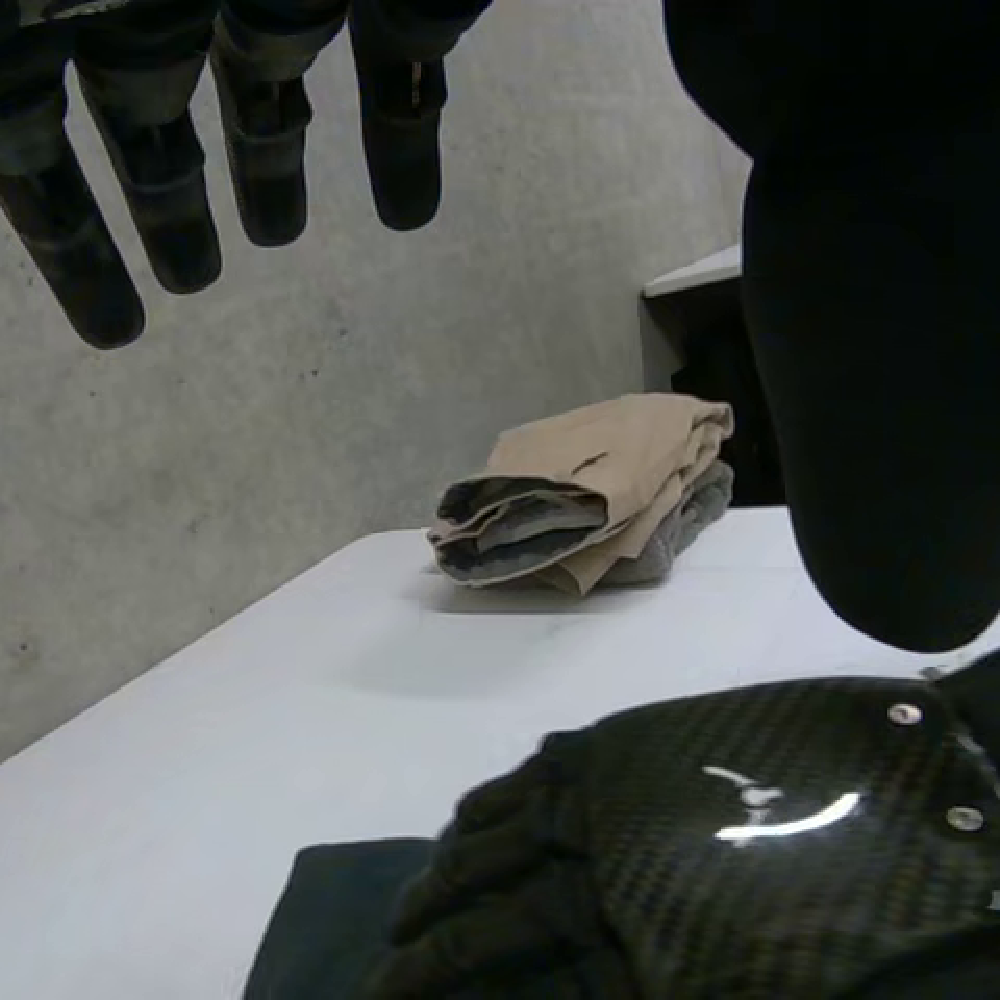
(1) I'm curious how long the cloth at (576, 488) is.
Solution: 238 millimeters.
